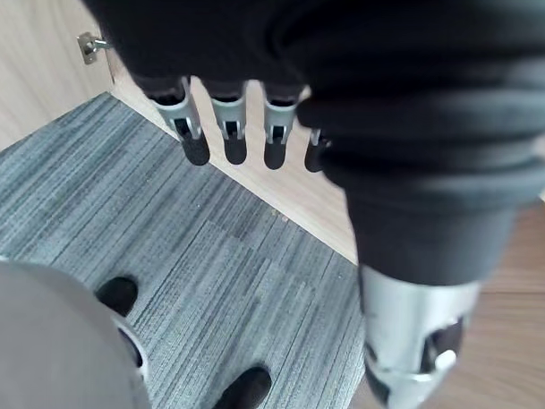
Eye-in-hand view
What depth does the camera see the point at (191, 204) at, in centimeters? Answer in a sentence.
From where the picture was taken, the point at (191, 204) is about 59.6 centimeters away.
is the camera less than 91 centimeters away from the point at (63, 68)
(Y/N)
Y.
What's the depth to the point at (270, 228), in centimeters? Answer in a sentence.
The distance from the camera to the point at (270, 228) is 65.4 centimeters.
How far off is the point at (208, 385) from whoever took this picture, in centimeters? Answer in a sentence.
Looking through the camera, the point at (208, 385) is about 52.4 centimeters away.
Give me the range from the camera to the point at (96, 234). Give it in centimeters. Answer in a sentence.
The distance from the camera to the point at (96, 234) is 51.4 centimeters.
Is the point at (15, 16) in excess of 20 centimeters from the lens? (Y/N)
Y.
